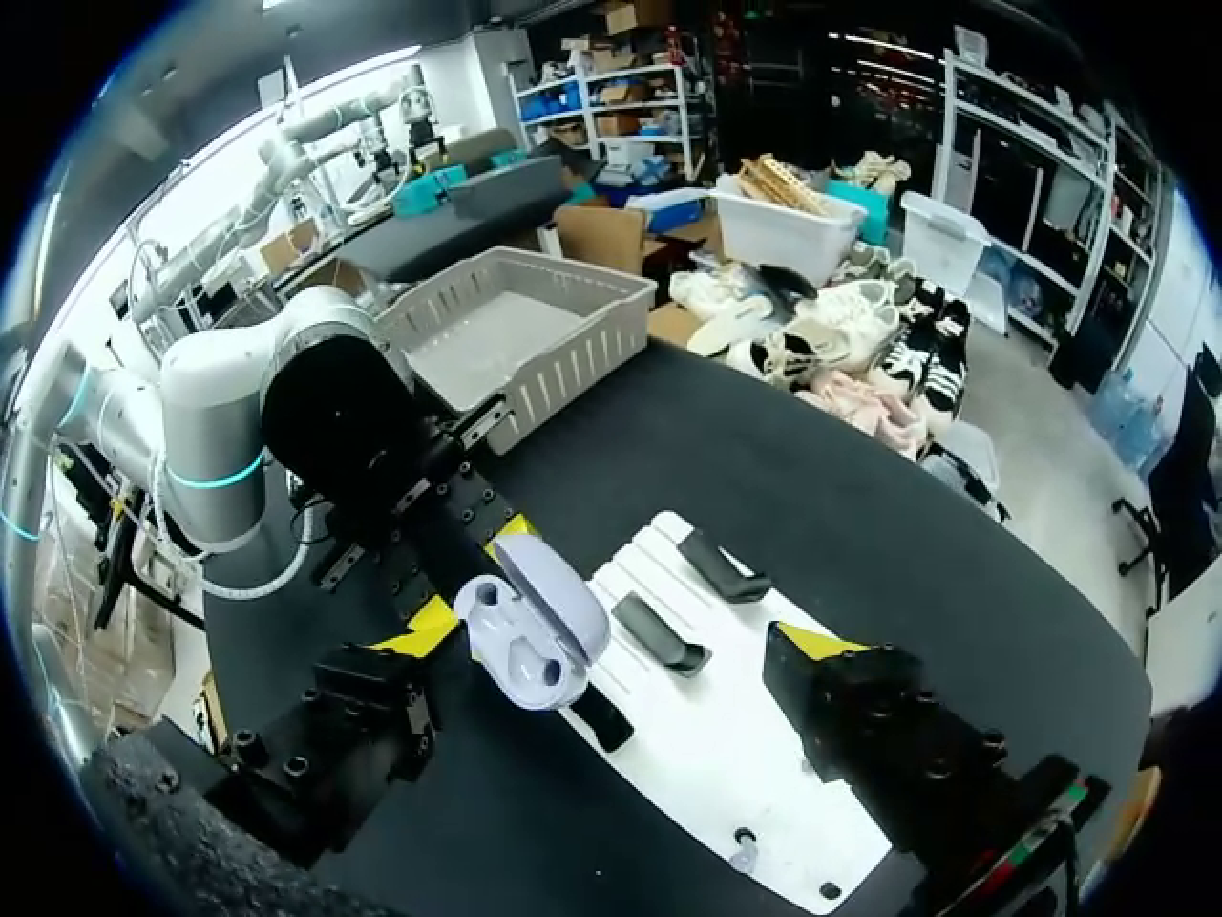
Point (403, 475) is 14.7 cm above the table.
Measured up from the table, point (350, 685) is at 21.2 cm.
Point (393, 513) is 13.9 cm above the table.
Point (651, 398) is 0.0 cm above the table.
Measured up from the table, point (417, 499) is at 13.9 cm.
